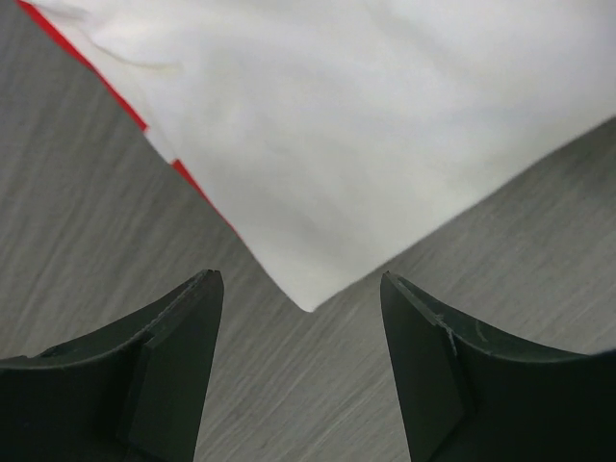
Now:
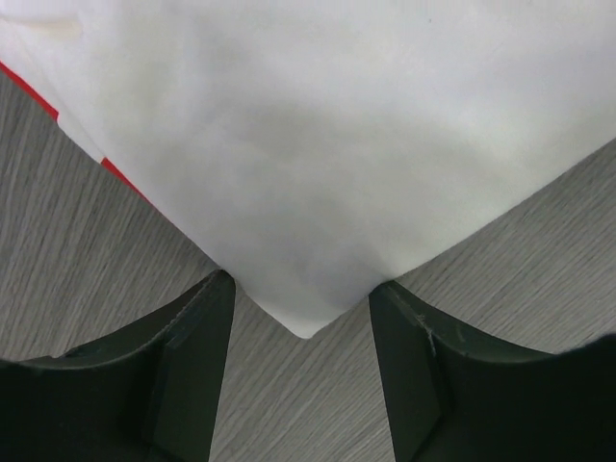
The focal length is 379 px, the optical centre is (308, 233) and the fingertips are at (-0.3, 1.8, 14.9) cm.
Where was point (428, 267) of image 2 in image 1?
[405, 258]
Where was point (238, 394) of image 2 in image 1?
[248, 361]
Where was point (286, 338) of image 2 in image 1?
[291, 313]
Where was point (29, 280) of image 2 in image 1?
[93, 254]
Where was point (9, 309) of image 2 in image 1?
[72, 278]
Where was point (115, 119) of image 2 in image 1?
[190, 132]
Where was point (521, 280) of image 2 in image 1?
[474, 273]
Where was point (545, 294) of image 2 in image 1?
[492, 284]
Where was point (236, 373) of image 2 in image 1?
[249, 342]
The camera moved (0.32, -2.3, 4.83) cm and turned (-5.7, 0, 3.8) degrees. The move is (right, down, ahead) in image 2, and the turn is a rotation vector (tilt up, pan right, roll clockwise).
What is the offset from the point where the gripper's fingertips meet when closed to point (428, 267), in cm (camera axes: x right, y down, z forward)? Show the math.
Match in image 1: (405, 258)
Lens distortion: small
Corrected for the turn = (405, 258) rotated by (5.7, 0, -3.8) degrees = (405, 214)
Shift in y = 214 − 267 = -53 px
Pixels from centre = 214 − 233 = -19 px
Depth = (focal length × move down − pixels from centre × move ahead) / shift = (379 × (-2.3) − (-19) × 4.83) / (-53) = (-871.7 − (-91.77)) / (-53) = -779.93 / (-53) = 14.7 cm
Right of the camera = (x − centre x) × depth / focal length = (428 − 308) × 14.7 / 379 = 4.7 cm
Down from the camera = (y − centre y) × depth / focal length = (267 − 233) × 14.7 / 379 = 1.3 cm
From the fingertips = (right, down, depth) − fingertips = (4.7, 1.3, 14.7) − (-0.3, 1.8, 14.9) = (5.0, -0.5, -0.2) cm
Between the fingers? maybe
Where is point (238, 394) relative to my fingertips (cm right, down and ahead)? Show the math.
Match in image 1: (248, 361)
Lens distortion: small
Corrected for the turn = (248, 361) rotated by (5.7, 0, -3.8) degrees = (257, 324)
Shift in y = 324 − 394 = -70 px
Pixels from centre = 324 − 233 = 91 px
Depth = (focal length × move down − pixels from centre × move ahead) / shift = (379 × (-2.3) − 91 × 4.83) / (-70) = (-871.7 − 439.53) / (-70) = -1311.23 / (-70) = 18.7 cm
Right of the camera = (x − centre x) × depth / focal length = (238 − 308) × 18.7 / 379 = -3.5 cm
Down from the camera = (y − centre y) × depth / focal length = (394 − 233) × 18.7 / 379 = 7.9 cm
From the fingertips = (right, down, depth) − fingertips = (-3.5, 7.9, 18.7) − (-0.3, 1.8, 14.9) = (-3.2, 6.1, 3.8) cm
Between the fingers? no
